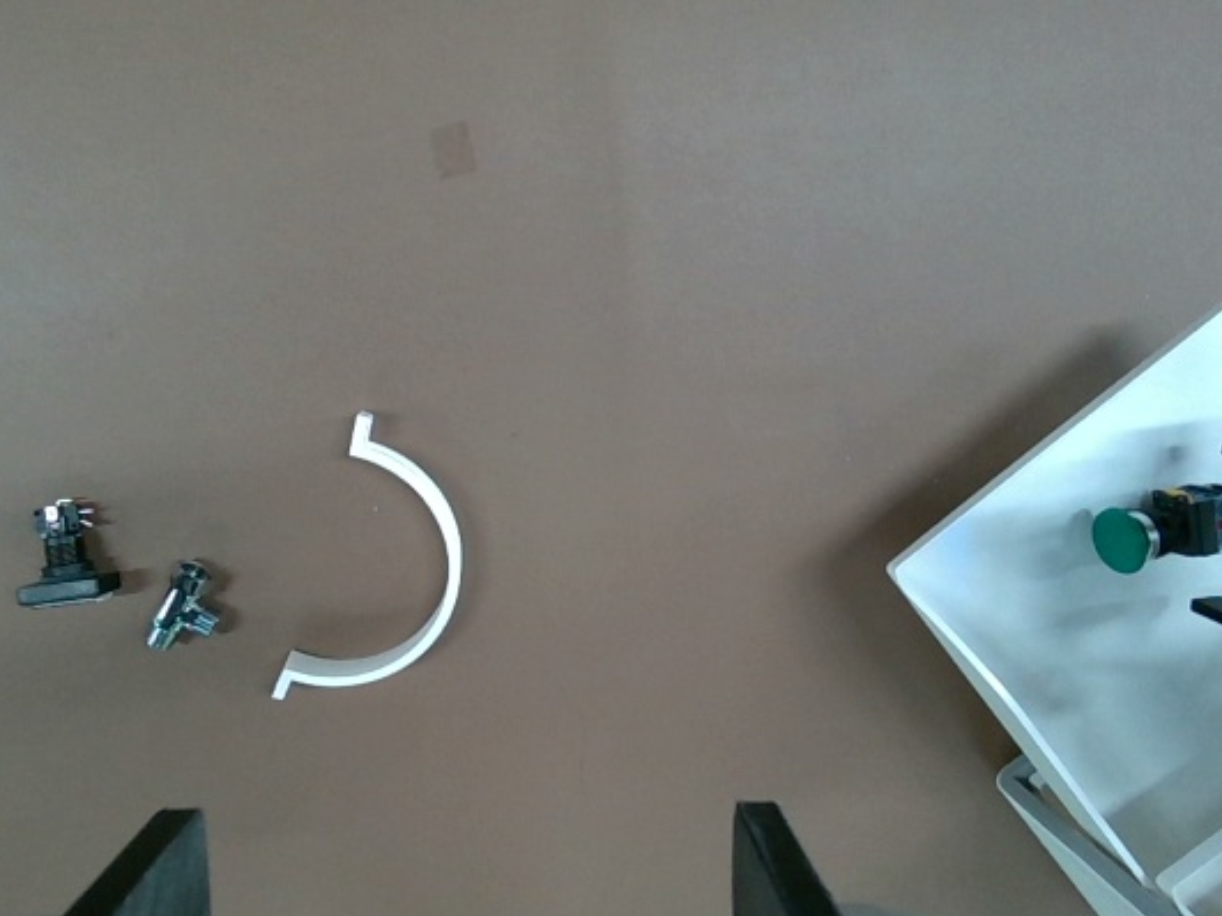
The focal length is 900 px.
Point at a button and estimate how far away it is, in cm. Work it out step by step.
Pixel: (1138, 537)
Opposite edges: (1123, 509), (1123, 574)
Size in the image = 574 − 509 = 65 px
Real size ≈ 4.0 cm
Distance = focal length × real size ÷ size in the image = 900 × 4.0 ÷ 65 = 55.4 cm
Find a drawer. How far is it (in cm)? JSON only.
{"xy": [1045, 638], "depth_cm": 56.0}
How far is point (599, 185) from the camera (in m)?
0.541
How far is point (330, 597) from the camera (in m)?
0.588
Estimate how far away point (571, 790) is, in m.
0.627
